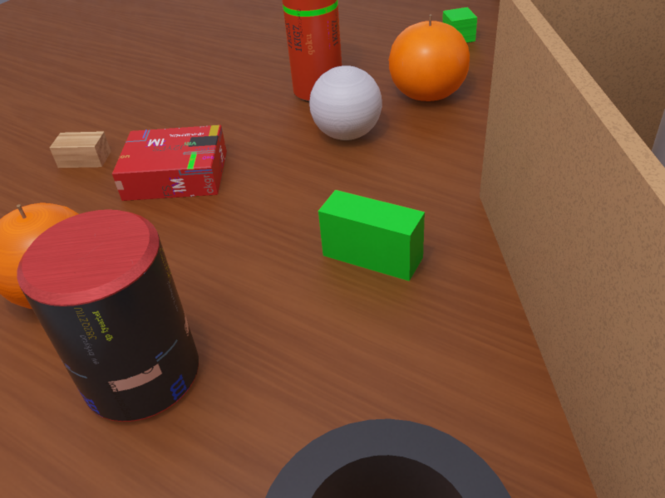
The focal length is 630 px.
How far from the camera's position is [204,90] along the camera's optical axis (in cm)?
69.7

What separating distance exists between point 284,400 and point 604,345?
0.609 feet

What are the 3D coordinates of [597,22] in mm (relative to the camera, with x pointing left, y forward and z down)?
(-175, 418, -150)

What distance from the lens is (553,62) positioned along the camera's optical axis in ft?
1.09

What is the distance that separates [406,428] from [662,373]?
0.390 feet

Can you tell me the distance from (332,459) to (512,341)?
162 millimetres

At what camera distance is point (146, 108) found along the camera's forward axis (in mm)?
675

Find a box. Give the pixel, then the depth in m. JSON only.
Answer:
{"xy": [170, 163], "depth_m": 0.537}

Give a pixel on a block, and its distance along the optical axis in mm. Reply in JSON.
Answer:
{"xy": [372, 234], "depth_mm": 441}

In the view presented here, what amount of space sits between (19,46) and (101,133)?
33.5 cm

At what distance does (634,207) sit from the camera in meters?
0.26

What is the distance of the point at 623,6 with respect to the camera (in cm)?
41.2

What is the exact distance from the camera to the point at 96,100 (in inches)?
27.45

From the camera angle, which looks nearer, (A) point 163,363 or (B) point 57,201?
(A) point 163,363

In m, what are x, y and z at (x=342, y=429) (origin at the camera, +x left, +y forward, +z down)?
(-0.005, 0.313, 0.089)

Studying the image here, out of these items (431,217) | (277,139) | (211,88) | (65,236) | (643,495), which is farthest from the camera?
(211,88)

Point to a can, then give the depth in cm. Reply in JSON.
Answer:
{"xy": [111, 312], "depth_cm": 32.0}

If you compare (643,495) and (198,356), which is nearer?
(643,495)

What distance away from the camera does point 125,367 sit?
34.6 cm

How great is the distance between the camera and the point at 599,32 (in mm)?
423
